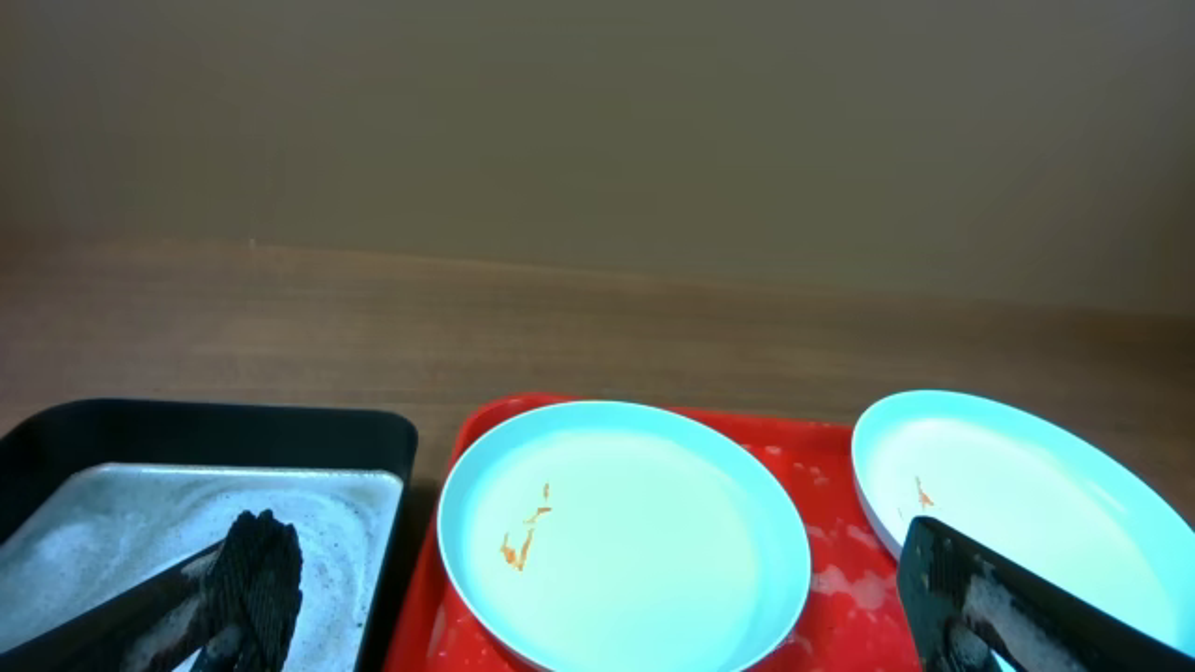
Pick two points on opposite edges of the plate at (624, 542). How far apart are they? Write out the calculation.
True size ≈ 17.9 cm
Edges: (439, 536), (805, 536)
Apparent size = 805 - 439 = 366 px
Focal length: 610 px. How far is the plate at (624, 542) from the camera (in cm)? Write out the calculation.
Depth = focal length · true size / apparent size = 610 · 17.9 / 366 = 29.8 cm
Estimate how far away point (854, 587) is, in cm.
30.5
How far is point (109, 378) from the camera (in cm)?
38.1
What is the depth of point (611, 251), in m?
0.606
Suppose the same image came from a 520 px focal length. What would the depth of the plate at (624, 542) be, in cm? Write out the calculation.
Depth = focal length · true size / apparent size = 520 · 17.9 / 366 = 25.4 cm
